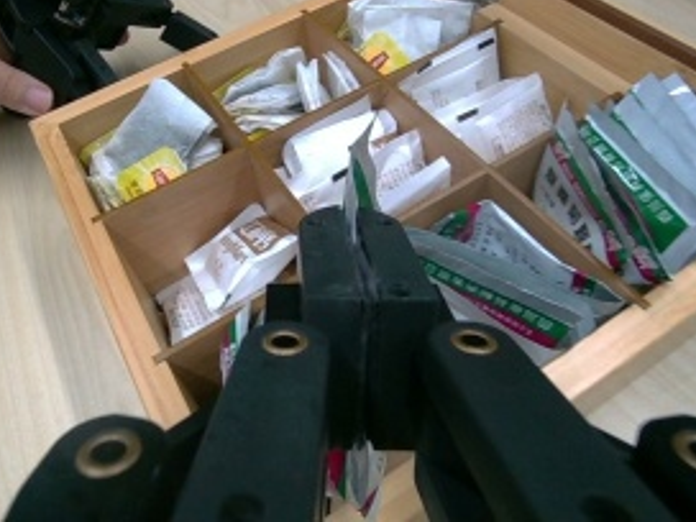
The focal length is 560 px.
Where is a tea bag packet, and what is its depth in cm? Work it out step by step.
Location: (249, 252)
Endpoints: (203, 290), (280, 226)
Size in the image = sqrt((280 - 203)^2 + (290 - 226)^2) = 100 px
Actual size ≈ 4.3 cm
Distance from the camera = focal length * actual size / size in the image = 560 * 4.3 / 100 = 24.1 cm
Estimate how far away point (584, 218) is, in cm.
20.2
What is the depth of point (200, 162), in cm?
25.9
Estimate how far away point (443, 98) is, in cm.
26.8
